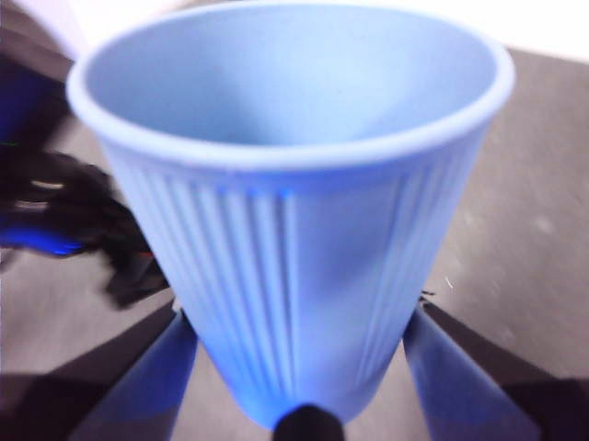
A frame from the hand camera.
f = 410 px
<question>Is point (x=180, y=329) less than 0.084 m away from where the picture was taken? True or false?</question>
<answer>False.</answer>
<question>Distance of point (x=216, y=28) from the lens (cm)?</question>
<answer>10.3 cm.</answer>
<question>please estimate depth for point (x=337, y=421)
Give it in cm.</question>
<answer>8.2 cm.</answer>
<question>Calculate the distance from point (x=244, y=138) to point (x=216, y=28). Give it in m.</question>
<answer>0.030 m.</answer>
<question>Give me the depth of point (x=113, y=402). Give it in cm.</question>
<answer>7.7 cm.</answer>
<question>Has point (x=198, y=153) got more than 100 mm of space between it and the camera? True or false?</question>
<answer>False.</answer>
